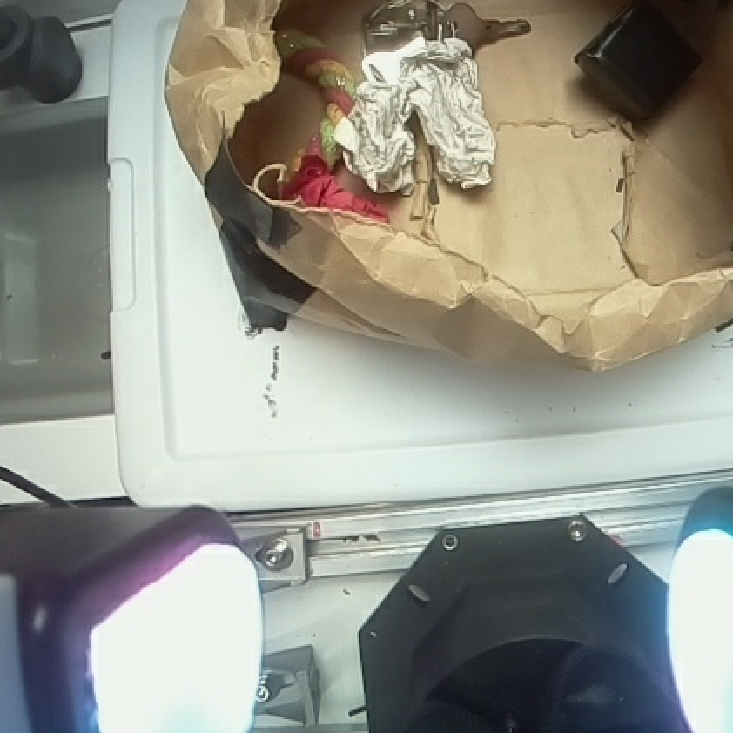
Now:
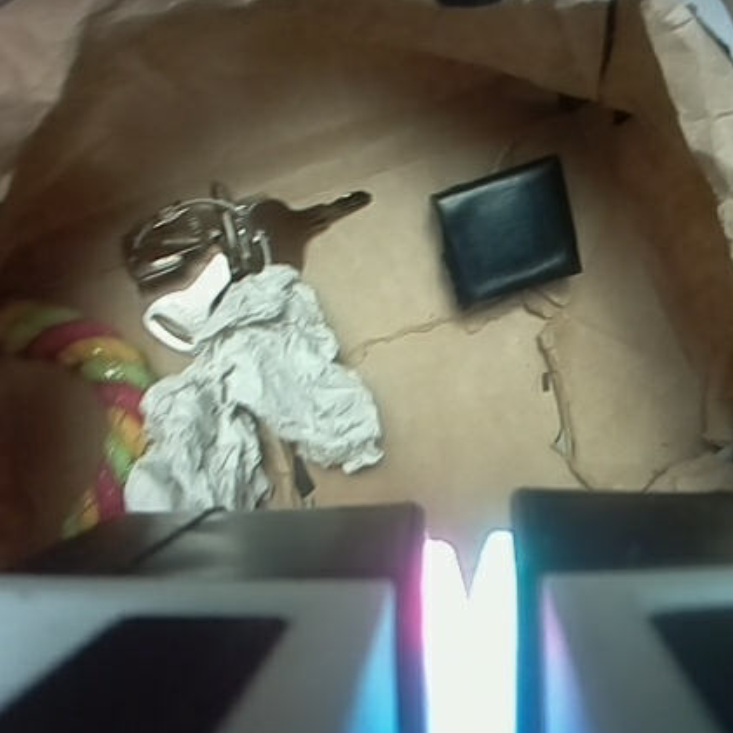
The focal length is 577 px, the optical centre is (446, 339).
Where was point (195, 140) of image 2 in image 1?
out of view
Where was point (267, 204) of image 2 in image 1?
[463, 6]
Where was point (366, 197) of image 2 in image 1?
[527, 27]
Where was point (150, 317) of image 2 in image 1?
[366, 64]
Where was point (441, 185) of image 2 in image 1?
[582, 32]
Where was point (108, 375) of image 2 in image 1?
[336, 82]
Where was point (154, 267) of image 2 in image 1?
[379, 28]
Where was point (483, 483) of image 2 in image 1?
[553, 238]
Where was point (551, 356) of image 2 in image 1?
[629, 165]
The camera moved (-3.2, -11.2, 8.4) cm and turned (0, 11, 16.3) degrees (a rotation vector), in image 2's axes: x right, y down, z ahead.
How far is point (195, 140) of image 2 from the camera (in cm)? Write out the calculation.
Same point in image 1: out of view, so can't triangulate
Estimated depth ≈ 19.7 cm
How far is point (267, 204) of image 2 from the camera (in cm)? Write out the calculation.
Same point in image 1: (463, 6)
Lens distortion: too large to triangulate
Estimated depth ≈ 19.8 cm
